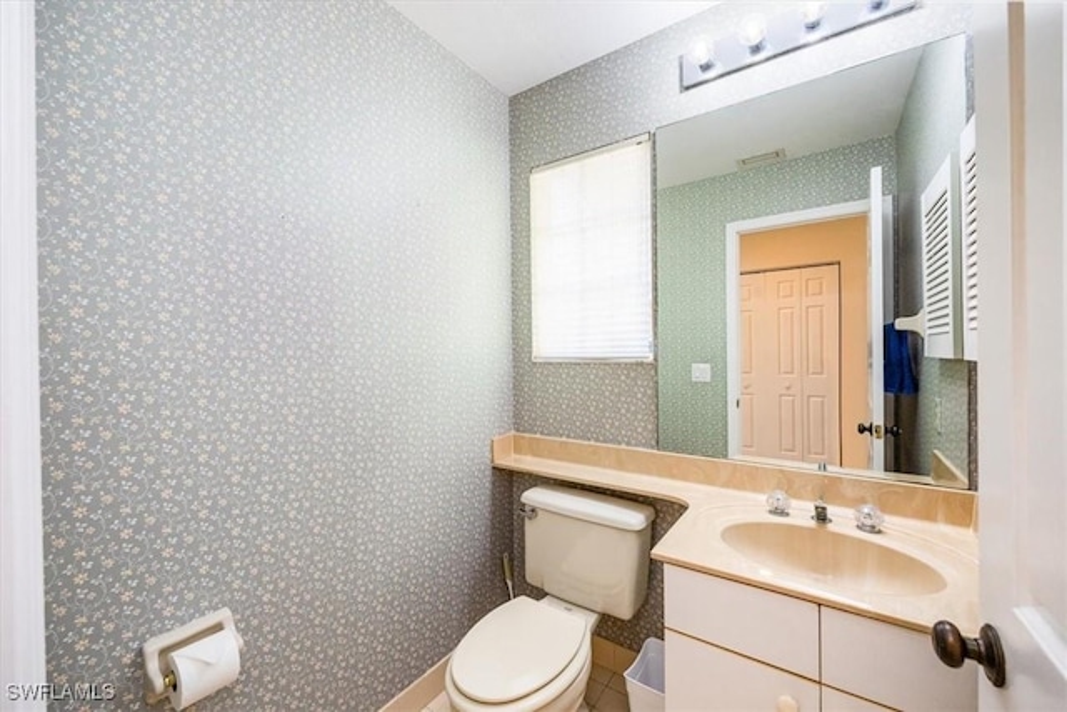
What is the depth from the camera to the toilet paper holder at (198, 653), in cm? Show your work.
Edges: (145, 684), (243, 642)
True span parallel to the image plane ≈ 23.2 cm
Apparent span = √((243 − 145)² + (684 − 642)²) = 107 px
Focal length ≈ 430 px
Depth = focal length × true span ÷ apparent span = 430 × 23.2 ÷ 107 = 93.2 cm
